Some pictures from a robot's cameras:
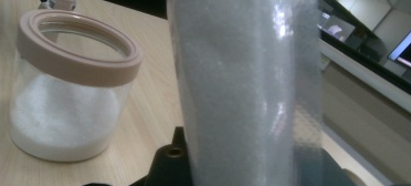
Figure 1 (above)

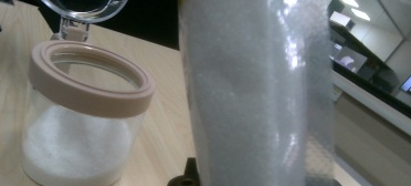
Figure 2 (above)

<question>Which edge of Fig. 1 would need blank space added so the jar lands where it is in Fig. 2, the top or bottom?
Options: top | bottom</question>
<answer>top</answer>
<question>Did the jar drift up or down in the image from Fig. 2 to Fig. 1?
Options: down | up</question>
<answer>up</answer>
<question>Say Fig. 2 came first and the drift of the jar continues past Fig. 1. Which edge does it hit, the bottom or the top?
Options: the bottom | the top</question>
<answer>the top</answer>
